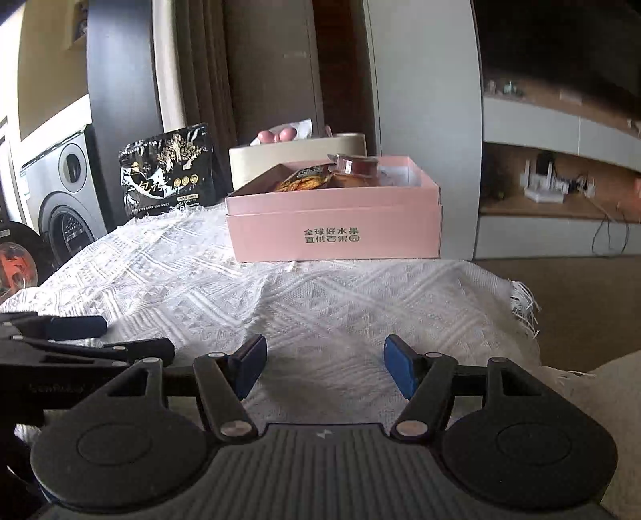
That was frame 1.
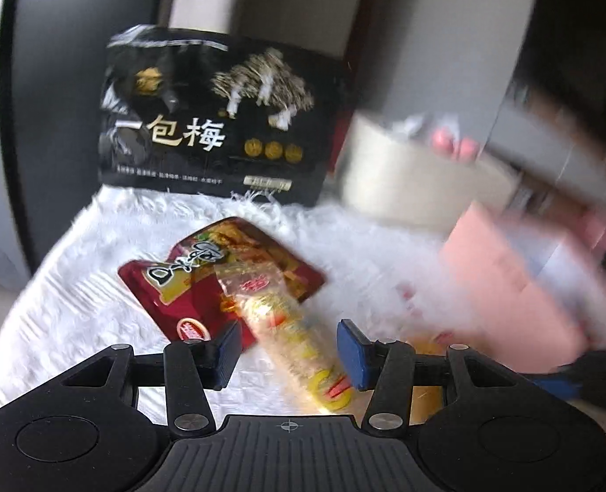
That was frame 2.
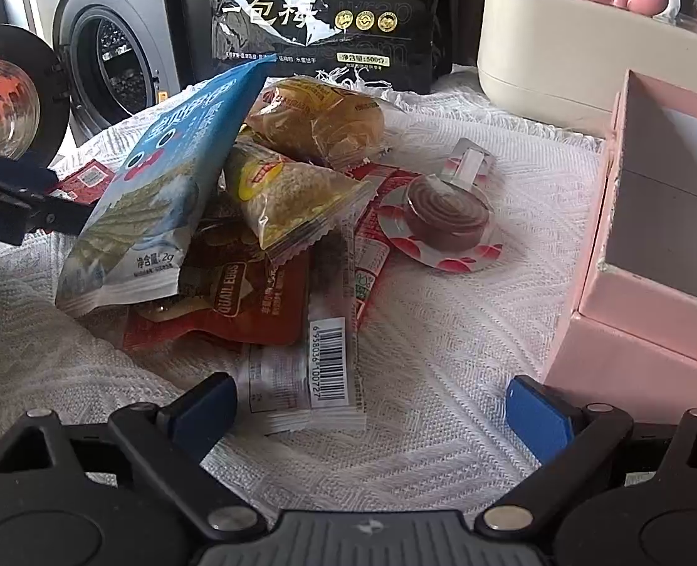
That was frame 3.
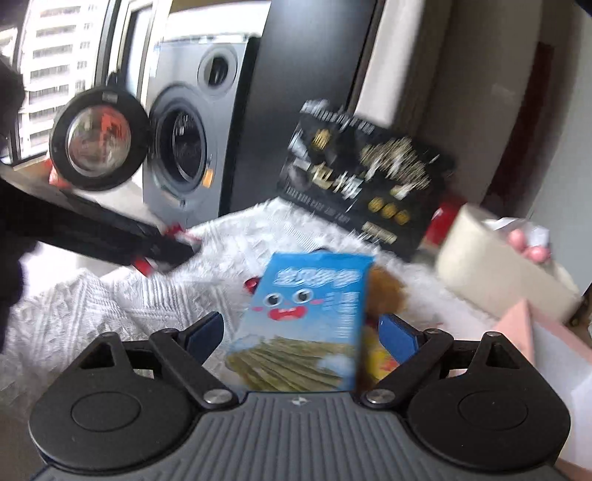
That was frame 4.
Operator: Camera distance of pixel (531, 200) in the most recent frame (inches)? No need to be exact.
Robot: 29 inches.
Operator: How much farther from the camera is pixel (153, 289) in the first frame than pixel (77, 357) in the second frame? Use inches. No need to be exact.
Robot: 4 inches.
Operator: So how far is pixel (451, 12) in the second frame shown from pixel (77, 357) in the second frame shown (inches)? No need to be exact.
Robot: 47 inches.
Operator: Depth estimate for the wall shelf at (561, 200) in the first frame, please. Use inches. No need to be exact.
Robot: 48 inches.
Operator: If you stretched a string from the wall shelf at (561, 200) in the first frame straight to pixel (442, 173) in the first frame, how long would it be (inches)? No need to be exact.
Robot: 32 inches.
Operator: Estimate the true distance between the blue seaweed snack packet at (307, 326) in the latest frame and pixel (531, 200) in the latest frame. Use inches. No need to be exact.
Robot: 41 inches.
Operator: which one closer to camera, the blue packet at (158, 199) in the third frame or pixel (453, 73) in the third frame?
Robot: The blue packet at (158, 199) in the third frame.
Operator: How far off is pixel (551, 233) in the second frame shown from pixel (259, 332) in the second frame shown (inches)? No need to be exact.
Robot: 15 inches.
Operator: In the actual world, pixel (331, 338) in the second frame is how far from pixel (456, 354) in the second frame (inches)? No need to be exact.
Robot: 5 inches.
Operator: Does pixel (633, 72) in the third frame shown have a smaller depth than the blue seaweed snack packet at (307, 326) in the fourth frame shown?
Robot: Nope.
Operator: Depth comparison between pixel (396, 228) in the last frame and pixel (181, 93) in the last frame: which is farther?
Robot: Pixel (181, 93) in the last frame.
